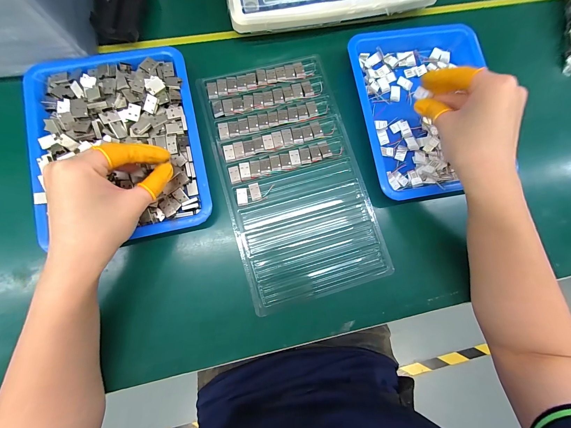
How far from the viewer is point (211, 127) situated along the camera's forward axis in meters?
0.297

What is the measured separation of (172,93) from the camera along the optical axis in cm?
27.9

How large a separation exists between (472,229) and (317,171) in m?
0.176

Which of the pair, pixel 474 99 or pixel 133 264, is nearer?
pixel 474 99

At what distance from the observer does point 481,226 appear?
0.799 ft

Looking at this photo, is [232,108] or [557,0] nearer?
[232,108]

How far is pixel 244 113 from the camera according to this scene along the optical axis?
0.988 ft

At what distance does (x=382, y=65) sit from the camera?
32.4 centimetres

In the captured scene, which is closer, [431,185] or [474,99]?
[474,99]

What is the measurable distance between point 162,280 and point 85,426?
0.141 meters

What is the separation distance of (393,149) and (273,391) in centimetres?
37.3

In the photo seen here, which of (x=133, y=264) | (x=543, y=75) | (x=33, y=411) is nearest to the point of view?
(x=33, y=411)

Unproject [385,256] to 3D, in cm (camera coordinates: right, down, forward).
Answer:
(11.7, 5.0, 28.6)

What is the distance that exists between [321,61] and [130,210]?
298 millimetres

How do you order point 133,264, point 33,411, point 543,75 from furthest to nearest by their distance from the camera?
point 543,75, point 133,264, point 33,411

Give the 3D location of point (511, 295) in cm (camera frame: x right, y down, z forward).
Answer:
(23.0, 8.3, 24.9)

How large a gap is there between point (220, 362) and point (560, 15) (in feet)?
2.199

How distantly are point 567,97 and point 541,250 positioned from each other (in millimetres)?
285

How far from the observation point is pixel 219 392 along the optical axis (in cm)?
37.1

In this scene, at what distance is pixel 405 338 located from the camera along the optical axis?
41.00 inches

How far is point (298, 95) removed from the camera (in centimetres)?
30.9

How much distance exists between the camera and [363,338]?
0.434 metres

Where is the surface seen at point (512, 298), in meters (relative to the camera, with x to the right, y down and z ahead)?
(0.231, 0.087, 0.249)
